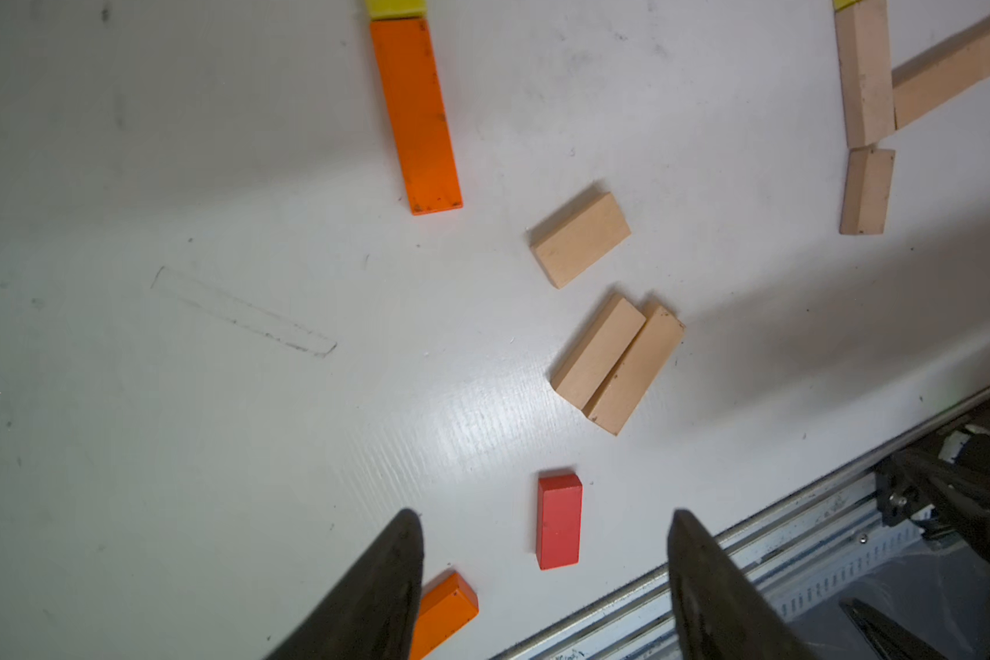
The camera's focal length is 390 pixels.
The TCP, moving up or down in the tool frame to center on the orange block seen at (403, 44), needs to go 11.2 centimeters up.
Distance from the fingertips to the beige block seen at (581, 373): 16.3 centimeters.
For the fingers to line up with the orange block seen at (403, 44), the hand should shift 7.2 centimeters to the left.
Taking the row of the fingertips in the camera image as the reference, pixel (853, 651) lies below it.
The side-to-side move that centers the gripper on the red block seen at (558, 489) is 0.9 centimeters to the right.
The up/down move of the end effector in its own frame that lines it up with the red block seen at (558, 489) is 13.8 centimeters down.
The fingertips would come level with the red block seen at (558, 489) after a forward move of 12.6 centimeters.
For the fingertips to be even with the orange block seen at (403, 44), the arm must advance 17.0 centimeters.
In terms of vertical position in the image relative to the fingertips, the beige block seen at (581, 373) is further up.
